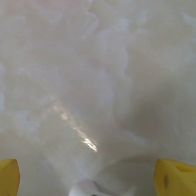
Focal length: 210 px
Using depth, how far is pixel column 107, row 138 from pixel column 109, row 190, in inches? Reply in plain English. The direct distance between pixel column 107, row 138 and pixel column 109, row 190 works out to 1.0 inches.
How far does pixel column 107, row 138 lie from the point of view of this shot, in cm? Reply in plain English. The camera is separated from pixel column 107, row 138 by 11.3 centimeters.
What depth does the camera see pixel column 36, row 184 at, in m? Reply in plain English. The estimated depth of pixel column 36, row 184 from the camera is 0.111 meters.
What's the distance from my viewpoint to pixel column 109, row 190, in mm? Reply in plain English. Seen from the camera, pixel column 109, row 190 lies at a depth of 107 millimeters.
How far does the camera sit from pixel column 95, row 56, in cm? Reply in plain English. Pixel column 95, row 56 sits 12.4 centimeters from the camera.
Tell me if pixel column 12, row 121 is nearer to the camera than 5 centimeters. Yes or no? no
